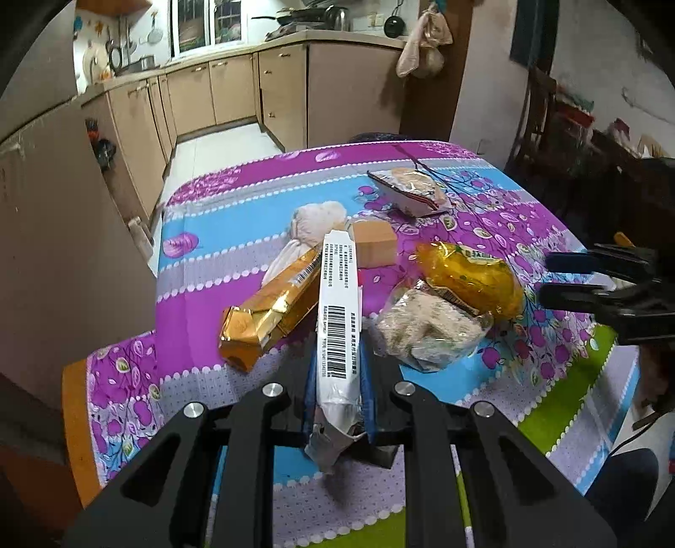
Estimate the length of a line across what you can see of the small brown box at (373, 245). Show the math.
Physical size ≈ 4.3 cm
Edges: (370, 219), (376, 267)
Apparent size = √((376 − 370)² + (267 − 219)²) = 48 px
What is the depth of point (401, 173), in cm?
26.8
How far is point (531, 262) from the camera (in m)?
0.251
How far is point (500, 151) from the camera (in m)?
1.204
